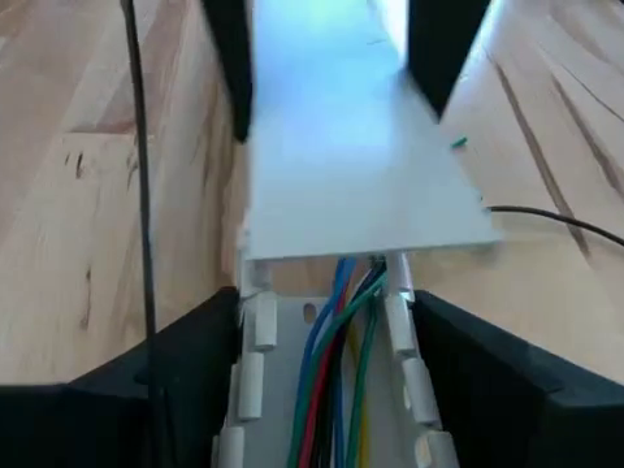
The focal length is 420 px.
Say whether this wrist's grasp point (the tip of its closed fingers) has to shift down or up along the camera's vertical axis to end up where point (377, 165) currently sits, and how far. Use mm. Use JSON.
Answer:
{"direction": "up", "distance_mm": 36}

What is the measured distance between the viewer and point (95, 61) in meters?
0.194

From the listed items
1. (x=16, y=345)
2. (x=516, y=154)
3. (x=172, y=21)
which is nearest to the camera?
(x=16, y=345)

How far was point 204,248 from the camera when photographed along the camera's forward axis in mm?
139

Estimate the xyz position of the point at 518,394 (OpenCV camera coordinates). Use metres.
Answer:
(0.031, 0.024, 0.065)

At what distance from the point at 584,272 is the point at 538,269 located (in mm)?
16

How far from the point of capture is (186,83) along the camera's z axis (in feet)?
0.624

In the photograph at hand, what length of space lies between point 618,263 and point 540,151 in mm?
57

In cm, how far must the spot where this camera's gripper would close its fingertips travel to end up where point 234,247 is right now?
4.5

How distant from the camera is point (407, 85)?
121mm

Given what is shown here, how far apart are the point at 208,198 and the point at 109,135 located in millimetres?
54

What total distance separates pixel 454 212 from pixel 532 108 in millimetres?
152

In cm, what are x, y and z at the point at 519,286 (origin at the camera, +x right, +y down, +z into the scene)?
(6.9, 1.8, 14.5)

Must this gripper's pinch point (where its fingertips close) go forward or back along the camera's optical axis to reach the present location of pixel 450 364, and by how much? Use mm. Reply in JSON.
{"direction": "back", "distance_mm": 25}

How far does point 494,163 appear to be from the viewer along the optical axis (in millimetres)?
180

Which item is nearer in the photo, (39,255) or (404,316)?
(404,316)

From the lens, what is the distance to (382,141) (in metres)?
0.105

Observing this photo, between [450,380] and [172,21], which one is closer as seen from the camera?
[450,380]

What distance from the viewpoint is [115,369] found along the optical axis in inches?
2.41

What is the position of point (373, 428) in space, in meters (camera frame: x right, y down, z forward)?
(0.015, 0.048, 0.104)

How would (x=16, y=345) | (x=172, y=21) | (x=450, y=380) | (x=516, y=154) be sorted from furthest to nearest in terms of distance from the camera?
(x=172, y=21) > (x=516, y=154) > (x=16, y=345) > (x=450, y=380)

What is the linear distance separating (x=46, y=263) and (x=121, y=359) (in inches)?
3.41

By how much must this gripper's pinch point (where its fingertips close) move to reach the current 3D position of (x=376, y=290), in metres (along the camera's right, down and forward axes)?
(0.014, -0.004, 0.009)

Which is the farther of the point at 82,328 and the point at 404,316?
the point at 82,328

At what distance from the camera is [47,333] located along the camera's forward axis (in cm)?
11.7

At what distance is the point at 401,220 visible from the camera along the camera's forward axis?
0.284 ft

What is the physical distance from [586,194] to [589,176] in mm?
12
